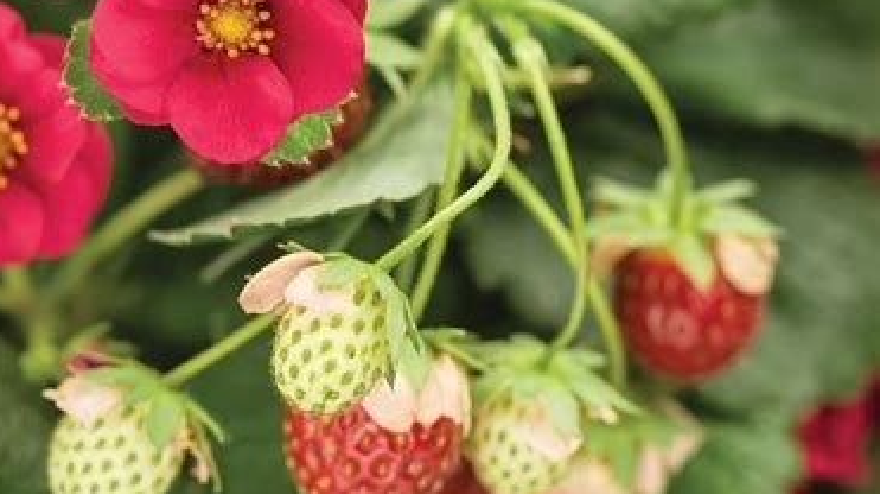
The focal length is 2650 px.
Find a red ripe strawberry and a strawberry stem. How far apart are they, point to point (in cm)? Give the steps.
Red ripe strawberry: at (311, 162), depth: about 40.5 cm
Strawberry stem: at (563, 169), depth: about 38.2 cm
Offset across the image: about 3.6 cm
Depth offset = 40.5 - 38.2 = 2.3 cm
Straight-line distance = sqrt(offset across the image^2 + depth offset^2) = sqrt(3.6^2 + 2.3^2) = 4.3 cm
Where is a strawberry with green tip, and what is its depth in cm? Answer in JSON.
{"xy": [686, 274], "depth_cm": 42.6}
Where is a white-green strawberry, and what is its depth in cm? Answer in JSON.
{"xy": [110, 466], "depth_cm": 37.7}
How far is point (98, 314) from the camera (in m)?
0.472
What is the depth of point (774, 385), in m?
0.492
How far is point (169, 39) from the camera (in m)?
0.350
